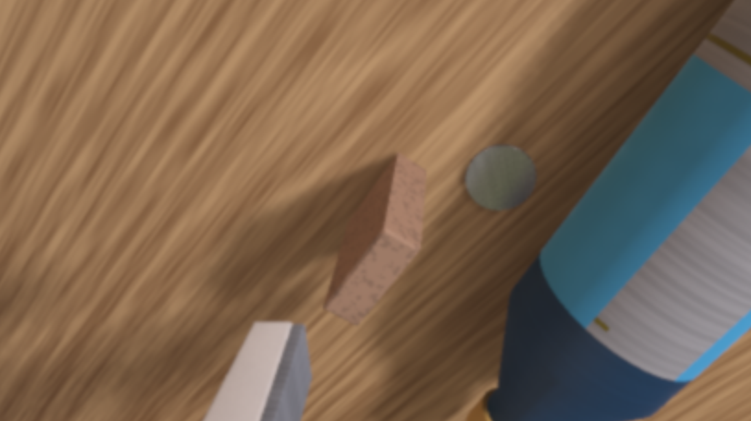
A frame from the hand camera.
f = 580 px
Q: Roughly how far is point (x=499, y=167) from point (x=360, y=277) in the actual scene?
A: 3 inches
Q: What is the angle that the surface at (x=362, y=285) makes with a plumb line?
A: 90 deg
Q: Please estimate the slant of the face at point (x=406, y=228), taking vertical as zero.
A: 1 deg
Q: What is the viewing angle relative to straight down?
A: 29 deg
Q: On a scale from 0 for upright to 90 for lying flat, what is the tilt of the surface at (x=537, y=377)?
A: 42 deg
